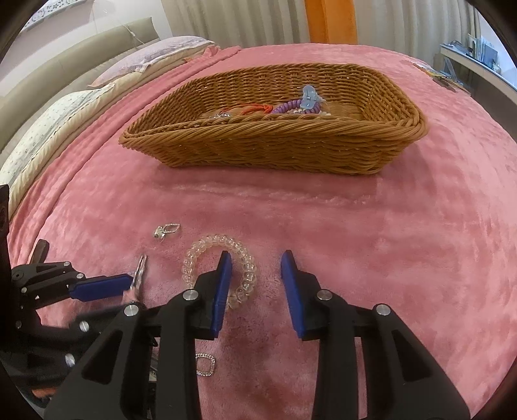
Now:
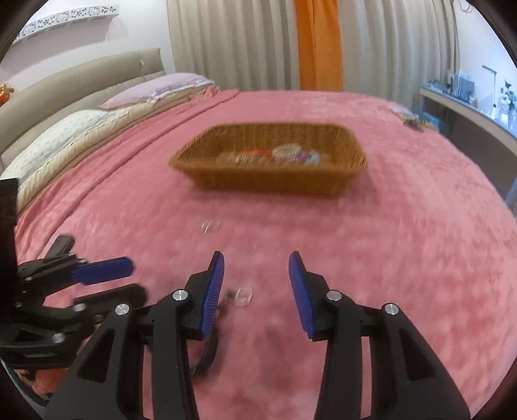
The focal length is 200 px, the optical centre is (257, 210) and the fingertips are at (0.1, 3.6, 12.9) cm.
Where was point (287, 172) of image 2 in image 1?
[289, 130]
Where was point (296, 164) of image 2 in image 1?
[304, 117]
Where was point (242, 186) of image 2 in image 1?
[219, 161]
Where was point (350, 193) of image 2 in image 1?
[392, 171]
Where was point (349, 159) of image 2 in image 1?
[388, 111]
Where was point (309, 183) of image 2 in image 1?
[327, 152]
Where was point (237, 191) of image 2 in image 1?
[213, 170]
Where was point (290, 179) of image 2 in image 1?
[295, 146]
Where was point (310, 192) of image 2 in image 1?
[328, 168]
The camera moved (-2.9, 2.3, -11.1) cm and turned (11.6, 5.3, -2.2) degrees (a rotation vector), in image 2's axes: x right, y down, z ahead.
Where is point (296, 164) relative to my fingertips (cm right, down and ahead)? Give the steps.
Match in image 1: (304, 117)
Lens distortion: too large to triangulate
Estimated depth ≈ 23.2 cm
Right of the camera ≈ 4.6 cm
Down from the camera ≈ -5.5 cm
From the fingertips = (right, down, depth) - fingertips = (4.6, -5.5, 23.2) - (0.1, 3.6, 12.9) = (4.5, -9.1, 10.3) cm
Would the fingertips close on that exact spot? no
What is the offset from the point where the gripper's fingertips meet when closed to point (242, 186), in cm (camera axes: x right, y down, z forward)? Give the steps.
Match in image 1: (219, 161)
Lens distortion: small
With the camera's turn undone = (219, 161) rotated by (-11.6, -5.3, 2.2) degrees = (202, 200)
Shift in x = 202 - 242 = -40 px
Pixels from centre = 202 - 257 = -55 px
Depth = (focal length × move right - pixels from centre × move ahead) / shift = (200 × (-2.9) - (-55) × (-11.1)) / (-40) = (-580 - 610.5) / (-40) = -1190.5 / (-40) = 29.8 cm
Right of the camera = (x - centre x) × depth / focal length = (242 - 257) × 29.8 / 200 = -2.2 cm
Down from the camera = (y - centre y) × depth / focal length = (186 - 210) × 29.8 / 200 = -3.6 cm
From the fingertips = (right, down, depth) - fingertips = (-2.2, -3.6, 29.8) - (0.1, 3.6, 12.9) = (-2.3, -7.2, 16.9) cm
Would the fingertips close on that exact spot? no
